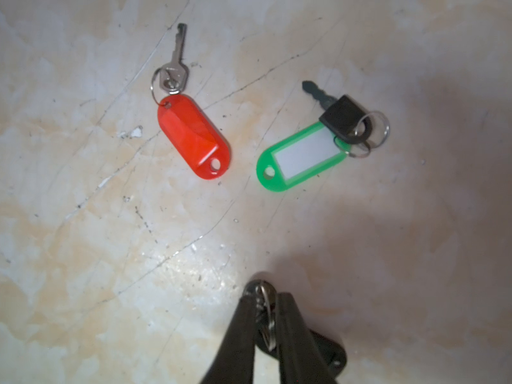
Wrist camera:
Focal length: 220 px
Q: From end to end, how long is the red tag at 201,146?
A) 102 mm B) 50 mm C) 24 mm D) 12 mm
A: B) 50 mm
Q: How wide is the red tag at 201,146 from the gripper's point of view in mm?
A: 22 mm
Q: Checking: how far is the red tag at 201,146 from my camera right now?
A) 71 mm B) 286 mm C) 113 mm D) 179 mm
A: C) 113 mm
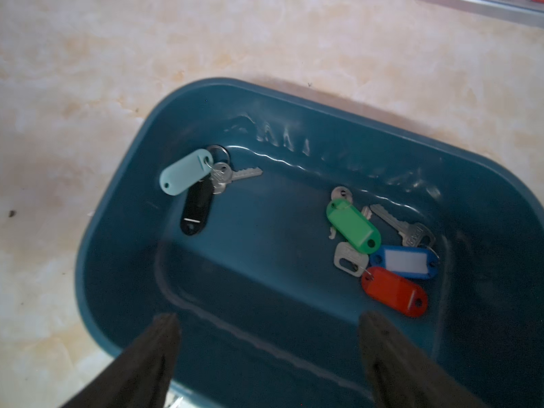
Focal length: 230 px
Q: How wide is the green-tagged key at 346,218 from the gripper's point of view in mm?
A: 22 mm
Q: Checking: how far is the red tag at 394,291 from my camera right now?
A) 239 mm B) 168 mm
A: B) 168 mm
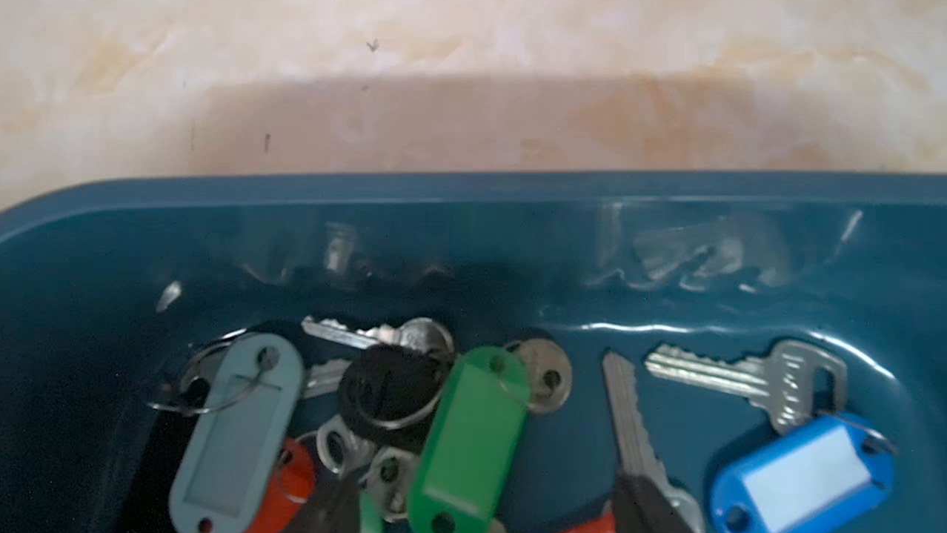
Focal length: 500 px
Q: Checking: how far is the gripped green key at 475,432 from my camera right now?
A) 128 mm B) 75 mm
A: A) 128 mm
